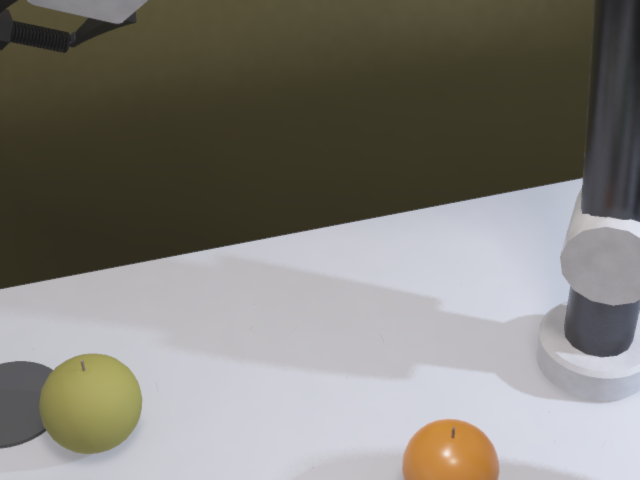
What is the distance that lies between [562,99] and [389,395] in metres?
0.616

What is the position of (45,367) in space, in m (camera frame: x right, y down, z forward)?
(-0.246, 0.114, 0.974)

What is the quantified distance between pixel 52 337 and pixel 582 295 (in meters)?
0.481

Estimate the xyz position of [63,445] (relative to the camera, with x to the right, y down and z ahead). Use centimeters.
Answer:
(-20.6, 16.5, 87.2)

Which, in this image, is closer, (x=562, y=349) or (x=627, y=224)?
(x=627, y=224)

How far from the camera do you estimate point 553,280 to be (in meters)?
1.059

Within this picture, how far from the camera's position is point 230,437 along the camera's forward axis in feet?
2.985

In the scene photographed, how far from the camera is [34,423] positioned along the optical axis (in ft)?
3.023

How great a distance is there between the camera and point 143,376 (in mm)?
968

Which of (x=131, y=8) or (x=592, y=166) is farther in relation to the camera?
(x=131, y=8)

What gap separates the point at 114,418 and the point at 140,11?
19.66 inches

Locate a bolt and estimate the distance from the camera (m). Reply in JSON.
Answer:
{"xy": [31, 35], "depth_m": 0.960}

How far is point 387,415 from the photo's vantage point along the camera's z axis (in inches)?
36.44

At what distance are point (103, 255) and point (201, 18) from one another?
336 millimetres

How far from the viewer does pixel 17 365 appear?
0.977 meters

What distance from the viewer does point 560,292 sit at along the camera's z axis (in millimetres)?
1045

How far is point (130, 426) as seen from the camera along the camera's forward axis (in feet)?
2.877

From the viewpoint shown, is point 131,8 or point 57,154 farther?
point 57,154
